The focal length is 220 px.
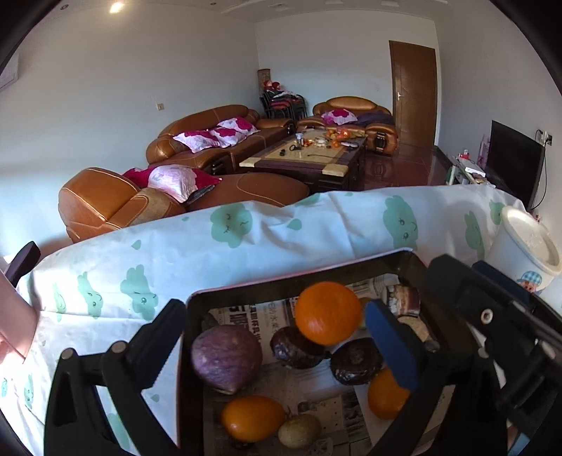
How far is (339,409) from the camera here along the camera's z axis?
0.369ft

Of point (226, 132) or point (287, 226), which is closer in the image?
point (287, 226)

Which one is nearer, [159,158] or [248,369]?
[248,369]

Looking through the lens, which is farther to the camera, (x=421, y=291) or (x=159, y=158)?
(x=159, y=158)

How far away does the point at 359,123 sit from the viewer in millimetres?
2754

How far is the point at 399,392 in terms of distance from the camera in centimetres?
9.0

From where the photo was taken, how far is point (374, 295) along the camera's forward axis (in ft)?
0.60

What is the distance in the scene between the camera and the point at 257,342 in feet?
0.43

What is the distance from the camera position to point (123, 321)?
189 mm

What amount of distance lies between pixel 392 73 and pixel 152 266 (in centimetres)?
448.3

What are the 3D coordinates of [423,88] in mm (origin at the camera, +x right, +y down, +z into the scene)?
(2722, -2773, 2462)

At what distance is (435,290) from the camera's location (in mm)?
77

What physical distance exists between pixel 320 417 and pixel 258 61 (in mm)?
5035

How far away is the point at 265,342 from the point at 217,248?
93 mm

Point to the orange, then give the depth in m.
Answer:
[327,313], 0.126 m

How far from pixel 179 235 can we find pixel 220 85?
3.67 m

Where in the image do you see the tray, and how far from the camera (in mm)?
[197, 309], 162 mm

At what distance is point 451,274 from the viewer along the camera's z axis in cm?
7.0

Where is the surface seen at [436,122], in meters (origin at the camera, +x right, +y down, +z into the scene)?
(3.068, -2.231, 2.717)
